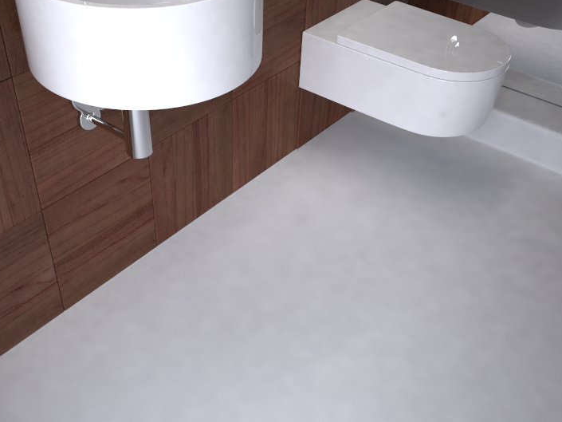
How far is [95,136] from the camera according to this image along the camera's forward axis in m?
1.56

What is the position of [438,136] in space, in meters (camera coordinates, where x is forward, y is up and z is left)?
(1.97, 0.21, -0.43)

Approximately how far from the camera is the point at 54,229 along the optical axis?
5.16 feet

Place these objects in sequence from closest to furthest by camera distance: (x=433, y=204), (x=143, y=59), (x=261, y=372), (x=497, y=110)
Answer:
(x=143, y=59) → (x=261, y=372) → (x=433, y=204) → (x=497, y=110)

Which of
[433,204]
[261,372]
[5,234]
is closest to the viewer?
[5,234]

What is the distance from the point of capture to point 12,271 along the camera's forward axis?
1522mm

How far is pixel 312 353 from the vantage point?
5.42ft

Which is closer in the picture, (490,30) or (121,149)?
(121,149)

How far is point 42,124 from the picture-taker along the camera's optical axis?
4.67 ft

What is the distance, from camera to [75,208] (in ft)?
5.25

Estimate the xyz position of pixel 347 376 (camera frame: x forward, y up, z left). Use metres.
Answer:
(1.60, -0.38, -0.15)

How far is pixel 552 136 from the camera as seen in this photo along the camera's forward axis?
88.2 inches

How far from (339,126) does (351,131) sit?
48 mm

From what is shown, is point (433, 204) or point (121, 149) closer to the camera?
point (121, 149)

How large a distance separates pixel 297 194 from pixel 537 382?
87 cm

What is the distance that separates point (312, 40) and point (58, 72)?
3.49 feet

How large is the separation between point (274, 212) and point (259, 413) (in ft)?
2.29

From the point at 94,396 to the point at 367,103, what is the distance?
3.57 ft

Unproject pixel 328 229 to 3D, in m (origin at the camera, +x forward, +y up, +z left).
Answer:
(2.01, -0.05, -0.14)

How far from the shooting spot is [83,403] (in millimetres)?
1512

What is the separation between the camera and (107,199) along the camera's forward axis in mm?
1676

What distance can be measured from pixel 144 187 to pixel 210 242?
27cm
